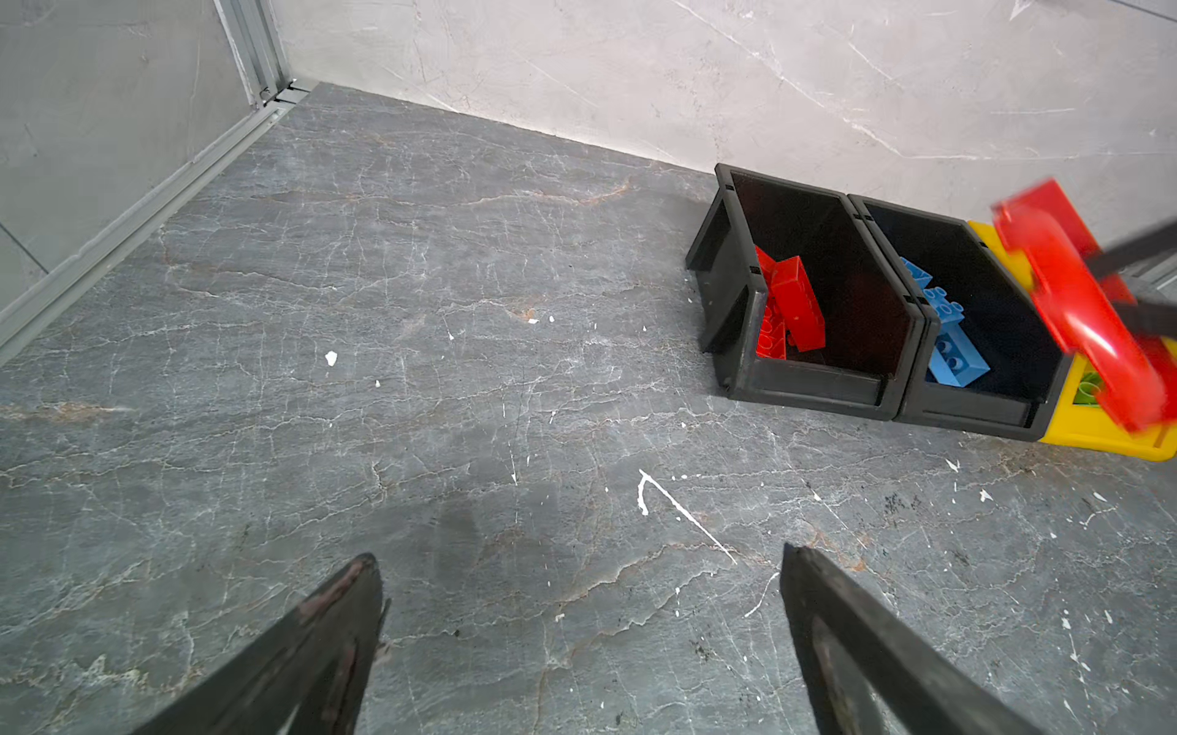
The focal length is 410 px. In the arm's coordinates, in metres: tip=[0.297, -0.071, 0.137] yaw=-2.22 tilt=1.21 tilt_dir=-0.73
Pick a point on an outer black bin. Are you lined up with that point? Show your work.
Outer black bin: at (791, 218)
Going straight down, the gripper lands at: (530, 665)
Gap right in the image ≈ 0.199 m
Gap up in the image ≈ 0.294 m
Image right, in the arm's axes = (cos(yaw), sin(yaw)) = (cos(-2.22), sin(-2.22)) = (-0.605, -0.797)
Image up, in the arm's axes = (-sin(yaw), cos(yaw)) = (0.797, -0.605)
Move = gap right * image right + gap up * image up = 0.199 * (-0.605, -0.797) + 0.294 * (0.797, -0.605) = (0.114, -0.336) m
Goal = tip + move = (0.297, -0.071) + (0.114, -0.336) = (0.411, -0.407) m
Length of the move = sqrt(0.114^2 + (-0.336)^2) = 0.355 m
Lined up (within 0.02 m)? 0.355 >= 0.02, so no
